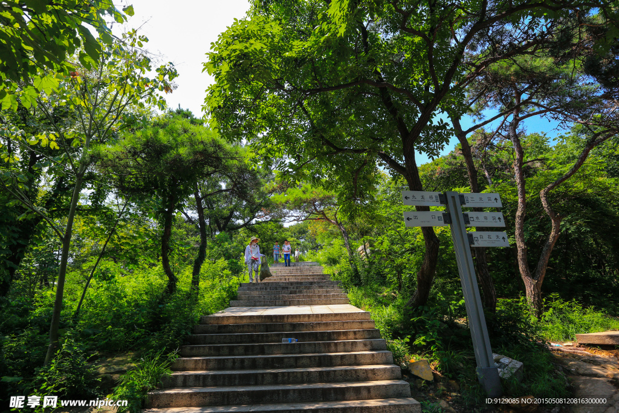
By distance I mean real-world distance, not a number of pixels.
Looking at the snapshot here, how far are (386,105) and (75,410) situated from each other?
7.56 metres

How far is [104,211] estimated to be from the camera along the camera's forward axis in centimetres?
688

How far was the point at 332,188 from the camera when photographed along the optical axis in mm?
8539

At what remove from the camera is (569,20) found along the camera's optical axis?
20.3 feet

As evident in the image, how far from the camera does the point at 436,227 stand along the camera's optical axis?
9000 millimetres

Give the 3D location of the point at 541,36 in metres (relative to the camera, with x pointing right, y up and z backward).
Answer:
(4.81, 3.53, -6.18)

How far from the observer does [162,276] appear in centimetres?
851

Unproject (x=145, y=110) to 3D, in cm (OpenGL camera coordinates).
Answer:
(-398, 232, -724)

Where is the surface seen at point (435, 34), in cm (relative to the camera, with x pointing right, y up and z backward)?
(217, 297, -513)

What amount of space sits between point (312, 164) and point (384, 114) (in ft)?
7.27

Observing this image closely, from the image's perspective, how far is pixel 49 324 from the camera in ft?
20.0

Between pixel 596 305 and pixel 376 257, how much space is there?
8.65 meters

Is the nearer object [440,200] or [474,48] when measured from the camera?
[440,200]

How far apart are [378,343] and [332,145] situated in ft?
14.1

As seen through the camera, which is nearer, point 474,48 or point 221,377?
point 221,377

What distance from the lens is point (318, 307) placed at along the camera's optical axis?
26.9 ft

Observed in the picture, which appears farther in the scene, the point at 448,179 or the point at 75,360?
the point at 448,179

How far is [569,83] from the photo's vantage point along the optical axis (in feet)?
26.4

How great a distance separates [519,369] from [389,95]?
5.68m

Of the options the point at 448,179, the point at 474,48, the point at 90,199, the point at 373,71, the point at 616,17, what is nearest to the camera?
the point at 616,17

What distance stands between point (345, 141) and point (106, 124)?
17.1ft

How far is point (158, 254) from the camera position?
7715mm

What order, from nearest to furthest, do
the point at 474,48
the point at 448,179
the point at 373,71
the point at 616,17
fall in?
1. the point at 616,17
2. the point at 373,71
3. the point at 474,48
4. the point at 448,179
